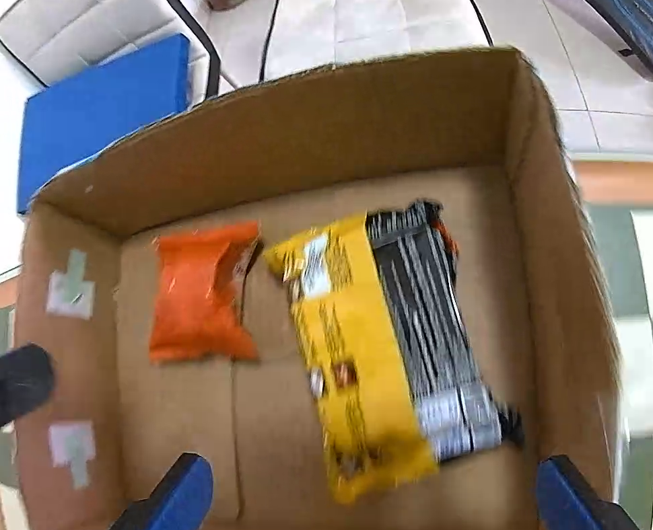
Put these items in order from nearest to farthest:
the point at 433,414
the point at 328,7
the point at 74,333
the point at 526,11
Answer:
the point at 433,414, the point at 74,333, the point at 328,7, the point at 526,11

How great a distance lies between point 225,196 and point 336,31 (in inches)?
24.33

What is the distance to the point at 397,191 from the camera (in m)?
0.29

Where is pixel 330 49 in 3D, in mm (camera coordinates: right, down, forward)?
(-4, -446, 770)

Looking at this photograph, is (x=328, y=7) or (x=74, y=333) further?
(x=328, y=7)

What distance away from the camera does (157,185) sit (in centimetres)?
29.5

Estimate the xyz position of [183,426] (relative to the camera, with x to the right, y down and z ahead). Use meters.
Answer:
(-0.122, 0.128, 0.309)

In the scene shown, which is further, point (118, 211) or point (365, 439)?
point (118, 211)

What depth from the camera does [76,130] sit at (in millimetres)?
732

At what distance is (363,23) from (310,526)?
2.767 ft

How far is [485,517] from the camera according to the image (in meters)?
0.22

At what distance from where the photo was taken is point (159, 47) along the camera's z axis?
0.77 meters

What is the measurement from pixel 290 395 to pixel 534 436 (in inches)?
6.81

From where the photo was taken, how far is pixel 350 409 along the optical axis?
0.25m

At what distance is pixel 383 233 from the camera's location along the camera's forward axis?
0.888ft

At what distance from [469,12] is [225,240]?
656mm

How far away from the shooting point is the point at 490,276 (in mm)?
258

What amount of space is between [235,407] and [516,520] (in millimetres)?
222

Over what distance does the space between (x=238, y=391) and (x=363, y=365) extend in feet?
0.35

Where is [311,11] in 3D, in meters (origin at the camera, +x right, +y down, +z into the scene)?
(-0.052, -0.594, 0.833)

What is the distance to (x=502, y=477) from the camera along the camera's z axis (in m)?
0.23

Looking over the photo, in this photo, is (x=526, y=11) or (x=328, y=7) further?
(x=526, y=11)

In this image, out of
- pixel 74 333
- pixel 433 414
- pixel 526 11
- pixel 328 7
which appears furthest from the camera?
pixel 526 11
